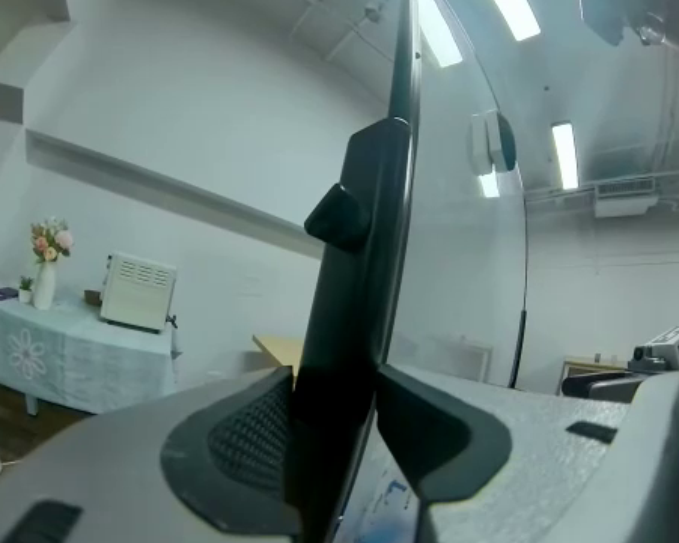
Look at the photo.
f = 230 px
i need the depth for the spot at pixel <261, 265>
I need it in inches. Answer: 57.7
Distance from the spot at pixel <131, 152> to the spot at pixel <205, 109>? I need it in inches. Answer: 20.7
Find the distance between the spot at pixel <205, 109> and the camera. I need it in inches. Answer: 43.0
Let me know whether the spot at pixel <226, 107> is farther from the camera than 99 inches. Write 1 for yes and 0 for no. Answer: 0
The spot at pixel <226, 107> is how far from the spot at pixel <330, 319>? I need it in inches. Answer: 66.2
quick q: the spot at pixel <255, 158> farther from cam than the spot at pixel <331, 125>? Write 1 for yes and 0 for no. Answer: 0
How far is the spot at pixel <131, 152> from me, looking through this camera? I need it in inches. Answer: 34.5
What is the depth value of the spot at pixel <330, 319>? I need it in inches. Answer: 3.9
